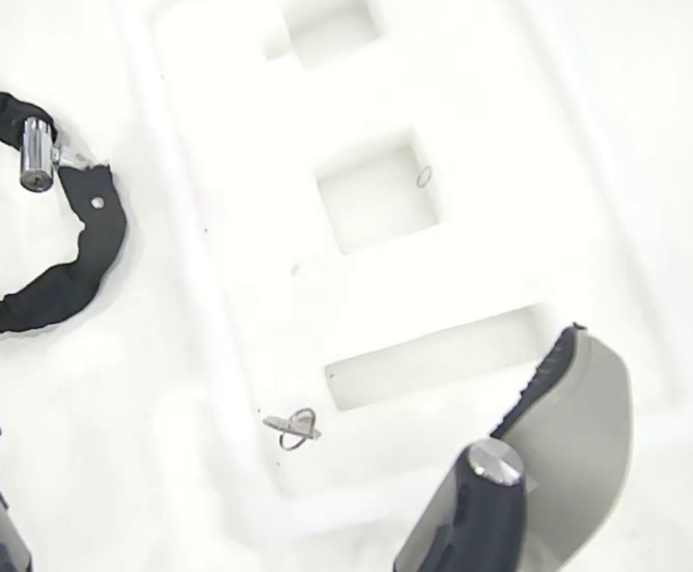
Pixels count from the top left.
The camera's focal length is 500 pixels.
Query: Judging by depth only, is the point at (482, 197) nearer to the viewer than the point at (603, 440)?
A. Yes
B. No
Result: B
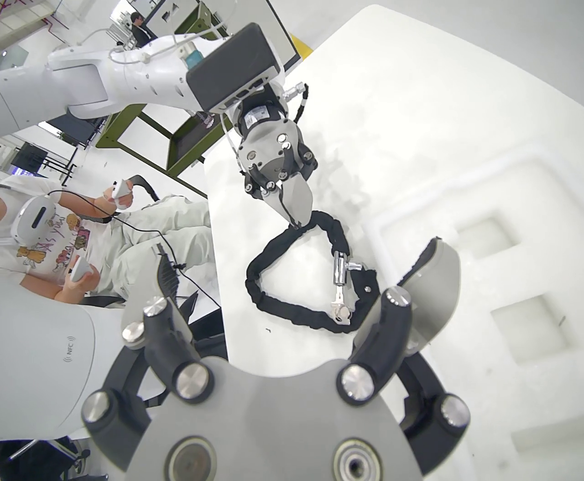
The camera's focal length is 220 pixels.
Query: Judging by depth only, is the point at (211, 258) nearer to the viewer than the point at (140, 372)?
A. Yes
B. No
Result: B
